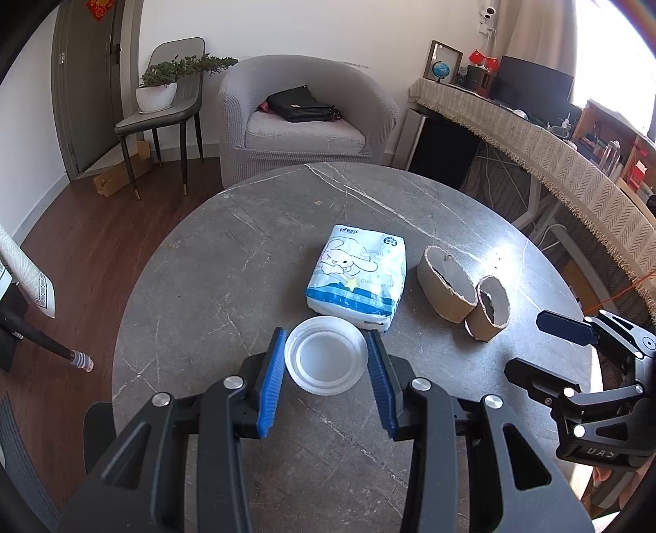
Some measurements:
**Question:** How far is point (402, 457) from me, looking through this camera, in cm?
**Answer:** 10.3 cm

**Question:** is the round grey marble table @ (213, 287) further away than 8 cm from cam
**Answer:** yes

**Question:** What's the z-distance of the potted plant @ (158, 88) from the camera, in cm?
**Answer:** 72.1 cm

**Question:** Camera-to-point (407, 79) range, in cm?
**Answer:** 117.8 cm

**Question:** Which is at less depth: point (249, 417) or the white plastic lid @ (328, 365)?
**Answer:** point (249, 417)

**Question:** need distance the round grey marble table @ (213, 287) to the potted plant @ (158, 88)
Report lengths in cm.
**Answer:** 122.5 cm

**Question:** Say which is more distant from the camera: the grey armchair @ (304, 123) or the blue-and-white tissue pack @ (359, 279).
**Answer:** the grey armchair

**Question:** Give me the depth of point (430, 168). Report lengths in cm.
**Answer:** 139.1 cm

